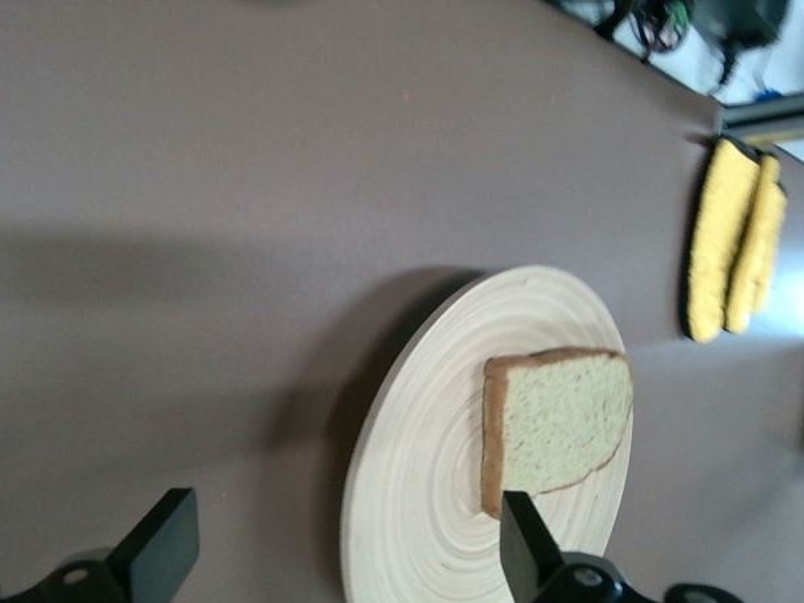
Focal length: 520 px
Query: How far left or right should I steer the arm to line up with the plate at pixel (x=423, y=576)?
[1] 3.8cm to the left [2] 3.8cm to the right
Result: [2]
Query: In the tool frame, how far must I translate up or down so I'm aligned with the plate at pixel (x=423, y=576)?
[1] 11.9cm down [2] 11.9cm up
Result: [1]
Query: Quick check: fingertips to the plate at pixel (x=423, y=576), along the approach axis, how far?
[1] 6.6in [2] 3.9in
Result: [1]
